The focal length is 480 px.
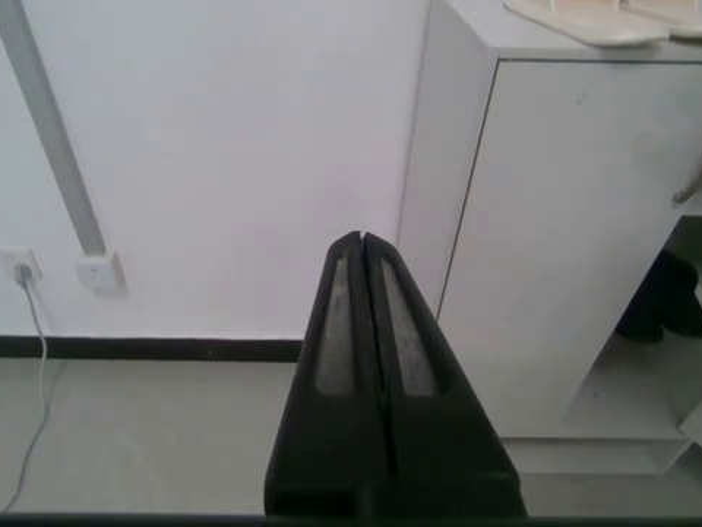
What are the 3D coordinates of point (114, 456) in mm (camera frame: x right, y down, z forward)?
(-402, 327, 782)

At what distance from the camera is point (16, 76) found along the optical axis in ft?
1.961

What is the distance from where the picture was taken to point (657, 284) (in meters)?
0.699

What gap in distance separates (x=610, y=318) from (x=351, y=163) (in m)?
0.395

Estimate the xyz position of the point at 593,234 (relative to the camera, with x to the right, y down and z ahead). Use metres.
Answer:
(0.251, -0.030, 0.512)

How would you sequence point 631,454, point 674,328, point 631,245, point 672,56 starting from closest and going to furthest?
1. point 672,56
2. point 631,245
3. point 674,328
4. point 631,454

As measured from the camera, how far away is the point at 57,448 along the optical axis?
782 mm

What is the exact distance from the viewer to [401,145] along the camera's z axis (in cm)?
69.6

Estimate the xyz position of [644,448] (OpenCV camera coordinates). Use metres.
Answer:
(0.516, 0.327, 0.865)

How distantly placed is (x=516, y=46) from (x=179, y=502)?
766mm

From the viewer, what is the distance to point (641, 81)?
41.7 cm

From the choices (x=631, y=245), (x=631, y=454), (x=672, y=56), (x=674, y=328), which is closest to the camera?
(x=672, y=56)

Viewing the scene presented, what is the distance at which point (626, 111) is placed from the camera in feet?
1.416

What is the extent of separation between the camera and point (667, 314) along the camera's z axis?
675 millimetres

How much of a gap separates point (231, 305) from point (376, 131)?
0.403 m

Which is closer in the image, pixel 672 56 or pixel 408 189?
pixel 672 56

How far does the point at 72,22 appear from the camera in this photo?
0.573 meters

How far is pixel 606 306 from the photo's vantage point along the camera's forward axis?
22.59 inches

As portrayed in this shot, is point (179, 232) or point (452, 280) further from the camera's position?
point (179, 232)

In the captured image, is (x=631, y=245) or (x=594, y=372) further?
(x=594, y=372)

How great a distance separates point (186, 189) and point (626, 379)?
0.786 metres

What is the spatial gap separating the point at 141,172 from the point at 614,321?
67.0 cm

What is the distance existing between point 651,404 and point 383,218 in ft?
1.738
